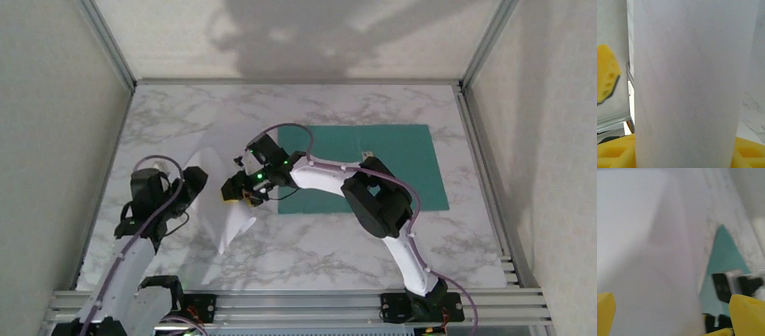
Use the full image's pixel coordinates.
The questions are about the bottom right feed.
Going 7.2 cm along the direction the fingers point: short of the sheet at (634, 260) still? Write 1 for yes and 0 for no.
1

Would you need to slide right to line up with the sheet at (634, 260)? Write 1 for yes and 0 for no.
0

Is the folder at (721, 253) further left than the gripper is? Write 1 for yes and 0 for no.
0

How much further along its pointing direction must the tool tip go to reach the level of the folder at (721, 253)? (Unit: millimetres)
288

